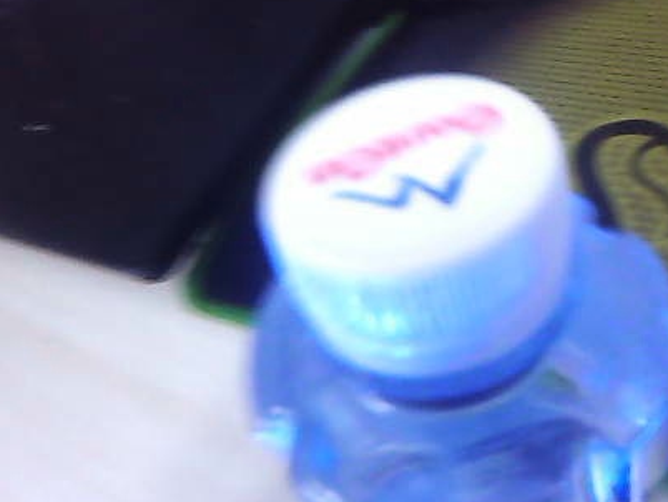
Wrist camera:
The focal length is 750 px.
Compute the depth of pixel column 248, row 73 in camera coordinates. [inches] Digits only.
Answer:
10.8
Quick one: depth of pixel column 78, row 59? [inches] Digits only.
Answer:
12.2
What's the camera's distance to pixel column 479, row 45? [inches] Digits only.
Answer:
11.0
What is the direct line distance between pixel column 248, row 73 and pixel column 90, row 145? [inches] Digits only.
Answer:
2.4
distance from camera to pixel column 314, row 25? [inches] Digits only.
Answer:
11.1
